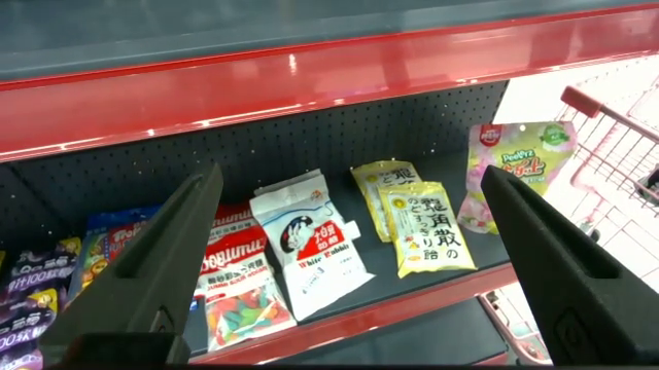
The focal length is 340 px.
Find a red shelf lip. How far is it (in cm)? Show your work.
Position in the image: (93, 109)
Endpoints: (324, 43), (332, 106)
Apparent size = √((332 − 324)² + (106 − 43)²) = 64 px
True size ≈ 3.8 cm
Distance from the camera = focal length × true size / apparent size = 340 × 3.8 / 64 = 20.2 cm
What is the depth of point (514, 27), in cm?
23.6
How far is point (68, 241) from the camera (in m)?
0.561
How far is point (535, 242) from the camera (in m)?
0.100
